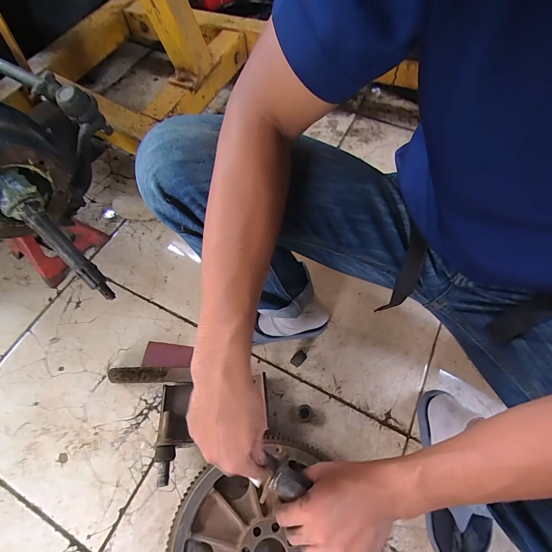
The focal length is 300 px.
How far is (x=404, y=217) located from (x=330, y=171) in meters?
0.12

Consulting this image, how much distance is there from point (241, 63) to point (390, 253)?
0.80m

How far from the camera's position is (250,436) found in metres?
0.28

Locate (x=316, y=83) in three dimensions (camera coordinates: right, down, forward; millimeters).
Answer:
(27, -130, 202)

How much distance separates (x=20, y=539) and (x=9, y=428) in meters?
0.18

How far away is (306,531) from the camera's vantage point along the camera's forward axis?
302 millimetres

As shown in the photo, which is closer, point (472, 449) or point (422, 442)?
point (472, 449)

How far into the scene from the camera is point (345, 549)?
28.6 centimetres

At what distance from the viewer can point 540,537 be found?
32.3 cm

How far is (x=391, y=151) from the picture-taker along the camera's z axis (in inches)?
34.16

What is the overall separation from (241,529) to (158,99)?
88.6 cm

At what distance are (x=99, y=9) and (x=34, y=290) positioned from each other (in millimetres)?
812

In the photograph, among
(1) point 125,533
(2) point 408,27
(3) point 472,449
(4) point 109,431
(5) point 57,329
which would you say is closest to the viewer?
(2) point 408,27

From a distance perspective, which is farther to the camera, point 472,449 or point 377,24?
point 472,449

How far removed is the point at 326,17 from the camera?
0.590 feet

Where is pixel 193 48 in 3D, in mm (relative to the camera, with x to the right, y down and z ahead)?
(-195, -536, 703)

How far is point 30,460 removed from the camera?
1.794ft

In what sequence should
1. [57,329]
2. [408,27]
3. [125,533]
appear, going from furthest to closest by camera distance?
[57,329] > [125,533] > [408,27]

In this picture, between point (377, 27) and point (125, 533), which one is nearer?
point (377, 27)

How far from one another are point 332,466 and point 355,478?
0.104 feet

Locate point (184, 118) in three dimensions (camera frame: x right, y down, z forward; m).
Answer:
(-0.086, -0.149, 0.283)

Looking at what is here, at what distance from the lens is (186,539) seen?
465mm

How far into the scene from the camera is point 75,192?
52.2 centimetres
